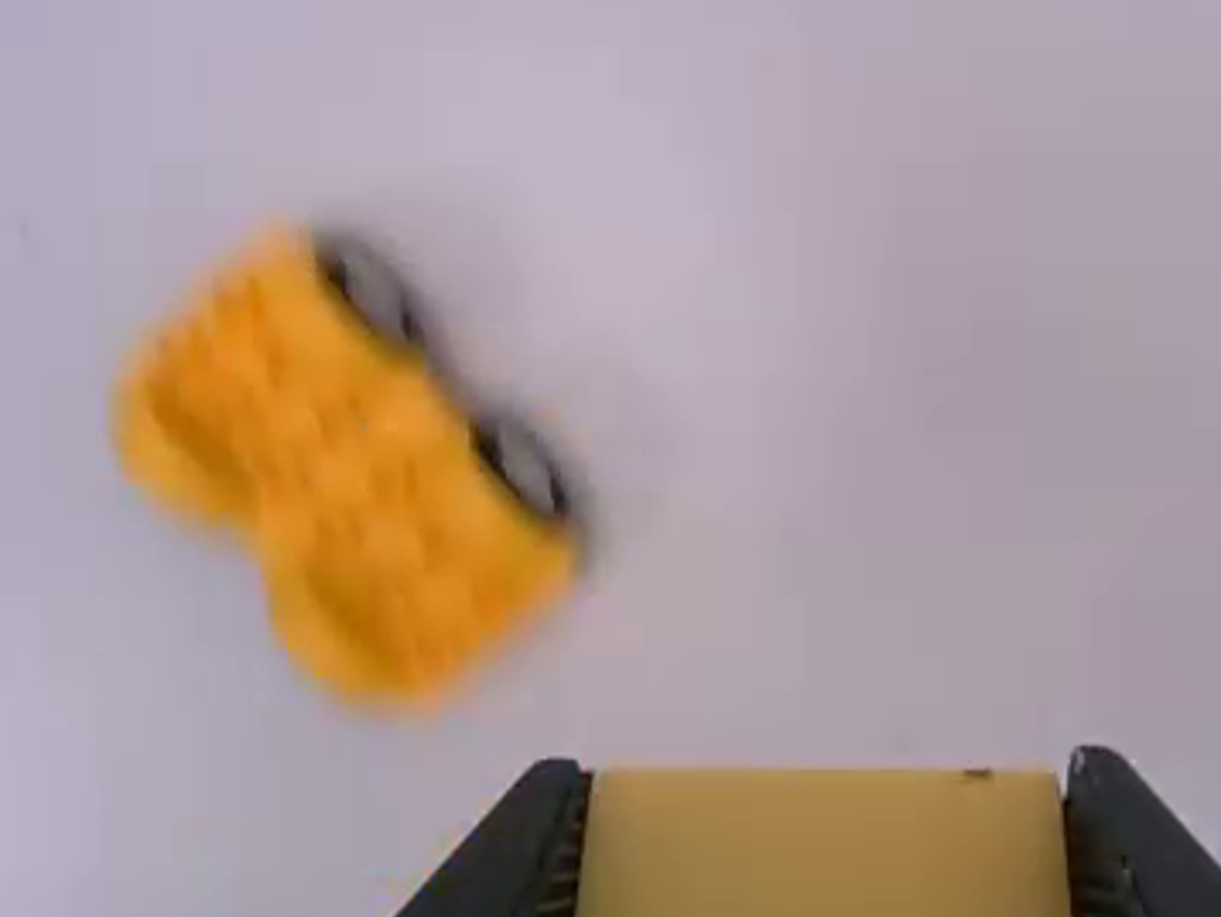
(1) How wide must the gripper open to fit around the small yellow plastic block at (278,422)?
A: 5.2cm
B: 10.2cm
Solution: A: 5.2cm
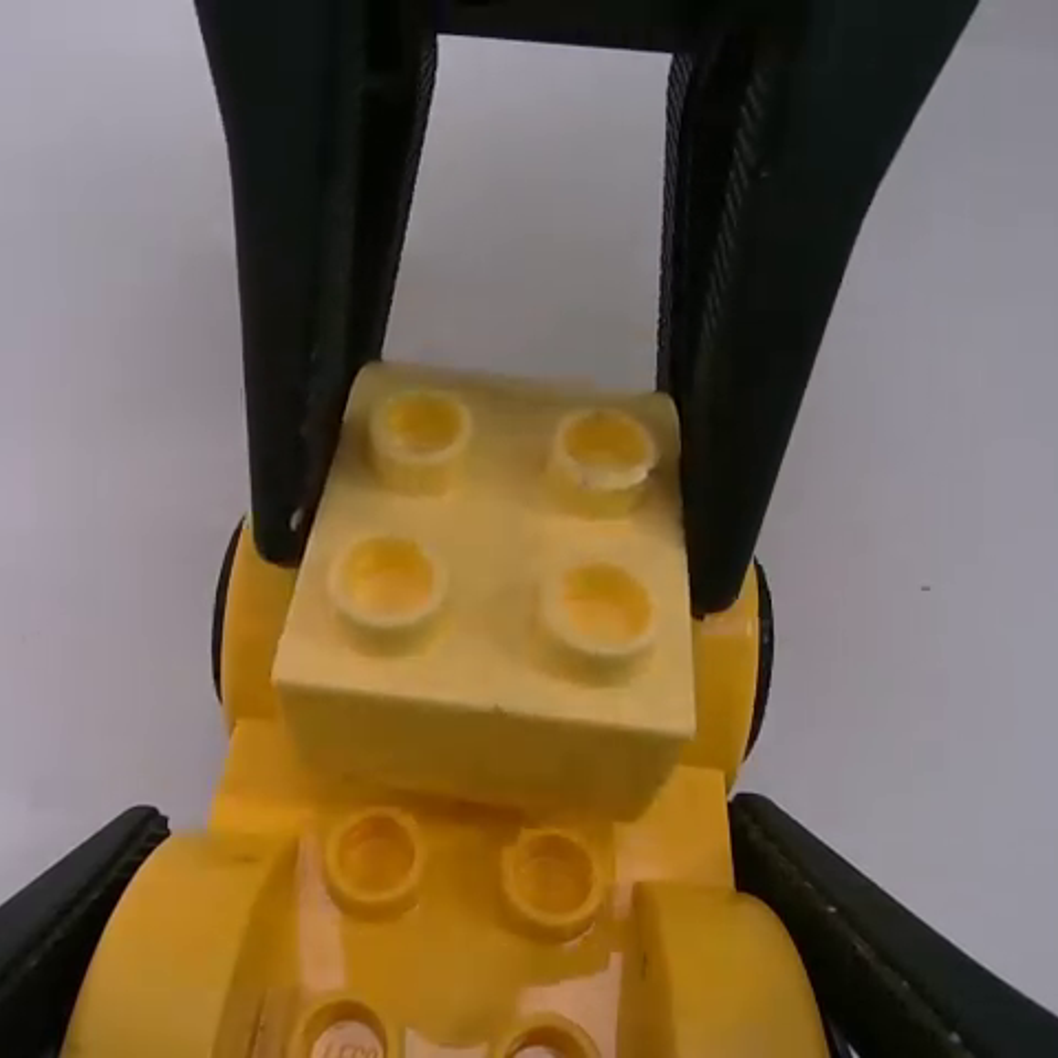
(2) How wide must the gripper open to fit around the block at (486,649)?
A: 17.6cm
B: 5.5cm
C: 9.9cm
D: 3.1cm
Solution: D: 3.1cm
